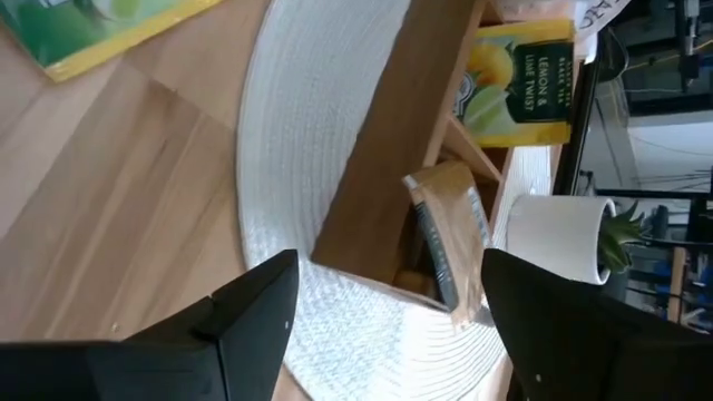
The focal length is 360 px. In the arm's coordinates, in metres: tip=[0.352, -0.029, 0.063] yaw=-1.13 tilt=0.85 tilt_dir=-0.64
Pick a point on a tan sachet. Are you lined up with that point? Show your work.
Tan sachet: at (441, 185)
Going straight down, the gripper lands at: (273, 244)
Gap right in the picture ≈ 0.049 m
Gap up in the picture ≈ 0.026 m
Picture right, in the arm's axes = (cos(yaw), sin(yaw)) = (cos(-1.13), sin(-1.13)) = (0.427, -0.904)
Picture up, in the arm's axes = (-sin(yaw), cos(yaw)) = (0.904, 0.427)
Move = gap right · picture right + gap up · picture up = 0.049 · (0.427, -0.904) + 0.026 · (0.904, 0.427) = (0.044, -0.033) m
New position = tip + move = (0.352, -0.029) + (0.044, -0.033) = (0.396, -0.062) m
Distance to move = √(0.044² + (-0.033)²) = 0.055 m
Lined up (within 0.02 m)? 0.055 ≥ 0.02, so no
